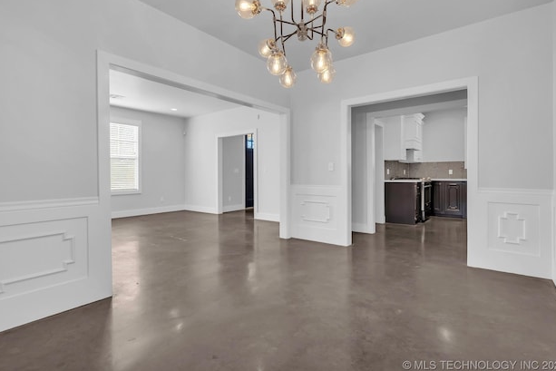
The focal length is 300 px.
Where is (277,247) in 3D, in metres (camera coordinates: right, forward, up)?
(-0.01, 4.42, -0.92)

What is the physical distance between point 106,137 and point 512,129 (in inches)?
163

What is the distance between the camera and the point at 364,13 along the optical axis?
3188mm

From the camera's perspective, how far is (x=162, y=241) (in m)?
4.78

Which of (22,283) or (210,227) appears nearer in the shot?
(22,283)

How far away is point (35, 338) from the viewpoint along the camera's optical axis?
198 cm

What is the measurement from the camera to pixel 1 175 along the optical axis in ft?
6.83

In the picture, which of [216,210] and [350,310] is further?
[216,210]

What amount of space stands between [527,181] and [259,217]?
529cm

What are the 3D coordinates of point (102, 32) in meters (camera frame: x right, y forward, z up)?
(-1.57, 2.62, 1.37)

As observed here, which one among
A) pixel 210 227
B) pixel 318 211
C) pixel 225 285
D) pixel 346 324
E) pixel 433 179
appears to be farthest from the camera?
pixel 433 179

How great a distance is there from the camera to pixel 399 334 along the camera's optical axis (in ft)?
6.54

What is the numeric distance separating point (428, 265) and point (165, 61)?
376cm

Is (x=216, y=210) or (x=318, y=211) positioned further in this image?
(x=216, y=210)

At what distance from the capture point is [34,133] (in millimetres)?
2236

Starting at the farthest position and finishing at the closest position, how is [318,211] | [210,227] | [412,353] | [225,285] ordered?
[210,227] > [318,211] > [225,285] > [412,353]

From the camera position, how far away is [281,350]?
1.82 meters

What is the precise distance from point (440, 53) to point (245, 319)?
3761mm

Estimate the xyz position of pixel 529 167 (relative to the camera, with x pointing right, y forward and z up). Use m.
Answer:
(2.67, 3.14, 0.19)

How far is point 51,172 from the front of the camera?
7.64 feet

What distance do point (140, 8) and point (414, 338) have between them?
12.2 feet

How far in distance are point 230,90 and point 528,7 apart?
342 centimetres

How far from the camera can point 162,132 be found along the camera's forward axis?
845cm
